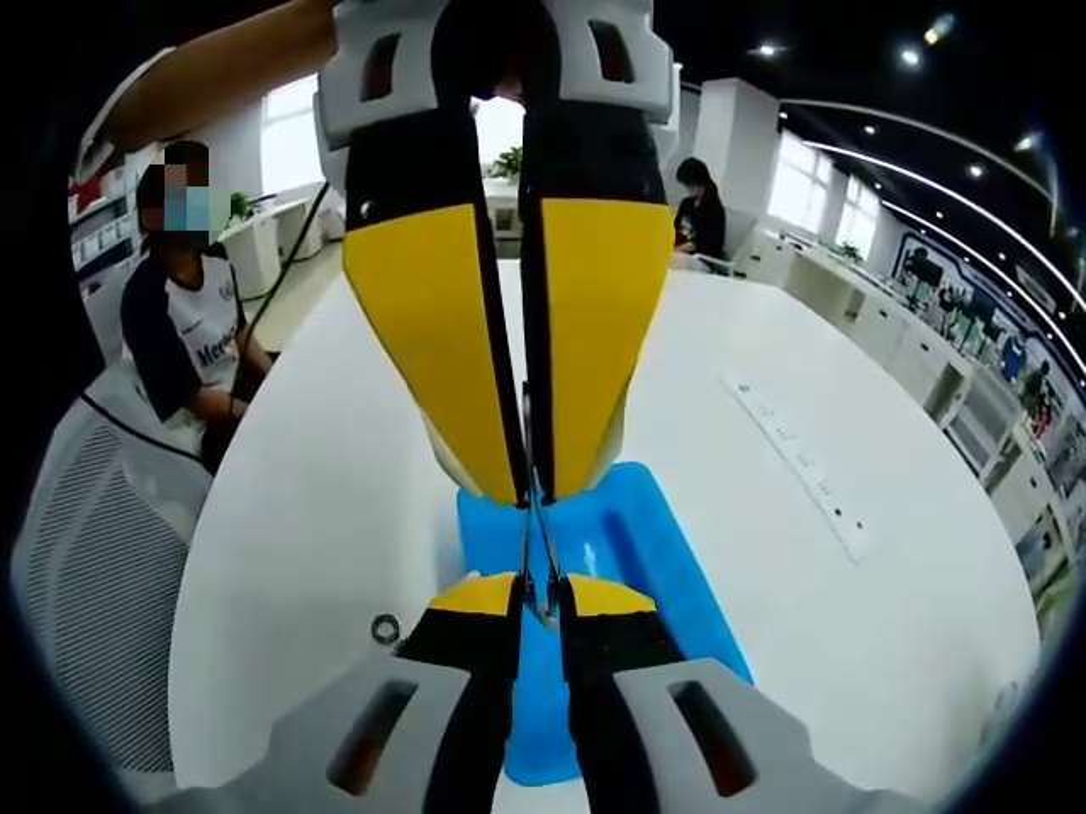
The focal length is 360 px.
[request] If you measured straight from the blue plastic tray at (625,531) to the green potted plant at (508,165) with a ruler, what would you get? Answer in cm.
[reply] Just about 321.4 centimeters.
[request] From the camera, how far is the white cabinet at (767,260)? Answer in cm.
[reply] Looks like 256.8 centimeters.
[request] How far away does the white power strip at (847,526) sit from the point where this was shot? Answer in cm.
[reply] 24.8 centimeters.
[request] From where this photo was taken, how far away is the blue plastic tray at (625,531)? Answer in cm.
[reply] Somewhere near 23.8 centimeters.
